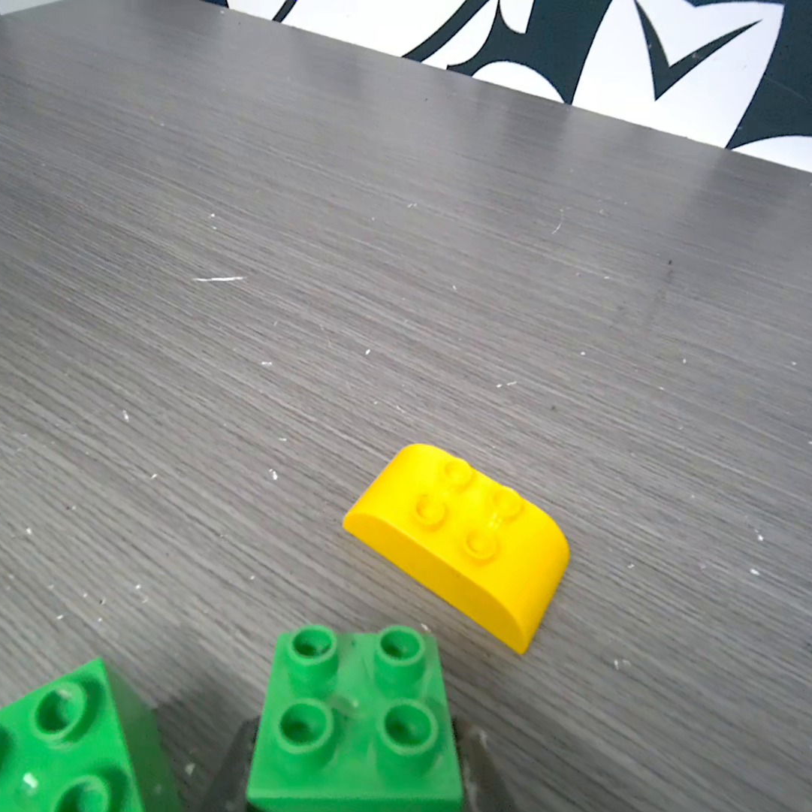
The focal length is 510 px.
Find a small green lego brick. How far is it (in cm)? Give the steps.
Position in the image: (352, 793)
Opposite edges: (252, 763), (457, 763)
Apparent size = 457 - 252 = 205 px
Physical size ≈ 3.0 cm
Distance from the camera = focal length · physical size / apparent size = 510 · 3.0 / 205 = 7.5 cm
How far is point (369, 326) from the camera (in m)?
0.222
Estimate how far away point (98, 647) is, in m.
0.136
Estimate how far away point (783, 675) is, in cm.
13.8
